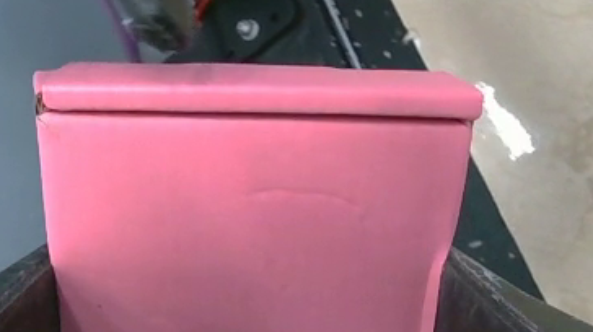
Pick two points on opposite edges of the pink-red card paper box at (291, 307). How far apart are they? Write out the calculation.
Actual span ≈ 7.6 cm
Endpoints: (61, 307), (435, 307)
Span in pixels = 435 − 61 = 374 px
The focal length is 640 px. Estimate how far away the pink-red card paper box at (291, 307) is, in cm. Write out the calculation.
Distance from the camera = focal length × actual span / span in pixels = 640 × 7.6 / 374 = 13.0 cm
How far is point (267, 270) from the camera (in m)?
0.127
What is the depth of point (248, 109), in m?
0.116
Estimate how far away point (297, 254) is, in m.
0.126
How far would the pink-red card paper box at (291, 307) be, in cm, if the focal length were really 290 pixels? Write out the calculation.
Distance from the camera = focal length × actual span / span in pixels = 290 × 7.6 / 374 = 5.9 cm
